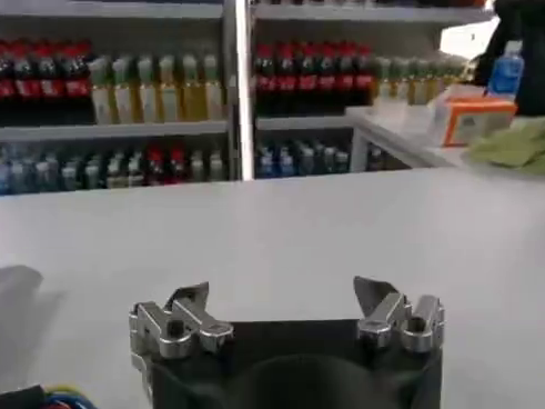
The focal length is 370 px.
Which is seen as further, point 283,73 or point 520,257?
point 283,73

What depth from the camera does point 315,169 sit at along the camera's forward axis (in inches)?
55.38

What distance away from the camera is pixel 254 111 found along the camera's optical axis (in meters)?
1.289

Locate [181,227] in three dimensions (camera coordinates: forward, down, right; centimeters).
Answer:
(44.3, 2.7, -10.9)

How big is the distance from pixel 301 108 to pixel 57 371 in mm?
1203

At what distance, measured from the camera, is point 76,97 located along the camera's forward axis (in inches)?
46.56

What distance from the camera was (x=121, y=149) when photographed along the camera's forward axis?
1436 mm

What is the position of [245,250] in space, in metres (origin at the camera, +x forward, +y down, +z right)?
(0.397, 0.050, -0.029)

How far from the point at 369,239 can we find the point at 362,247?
0.81 inches

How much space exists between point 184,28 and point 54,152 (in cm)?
69.2

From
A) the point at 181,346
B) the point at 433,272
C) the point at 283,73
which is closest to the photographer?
the point at 181,346

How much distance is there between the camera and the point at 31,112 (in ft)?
3.885

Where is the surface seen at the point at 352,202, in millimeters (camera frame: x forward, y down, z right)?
(513, -2, 112)

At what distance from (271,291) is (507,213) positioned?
1.165 feet

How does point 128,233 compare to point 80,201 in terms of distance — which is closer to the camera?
point 128,233

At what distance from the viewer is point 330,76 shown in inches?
51.10

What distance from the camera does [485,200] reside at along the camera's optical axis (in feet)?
1.725

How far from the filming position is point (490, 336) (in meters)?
0.285

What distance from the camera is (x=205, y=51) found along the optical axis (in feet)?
4.972

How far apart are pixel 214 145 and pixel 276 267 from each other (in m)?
1.166

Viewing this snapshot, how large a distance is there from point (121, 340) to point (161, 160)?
109.4 centimetres

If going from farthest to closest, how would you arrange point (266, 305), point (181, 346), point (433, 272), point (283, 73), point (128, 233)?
point (283, 73) → point (128, 233) → point (433, 272) → point (266, 305) → point (181, 346)

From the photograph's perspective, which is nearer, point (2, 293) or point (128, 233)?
point (2, 293)
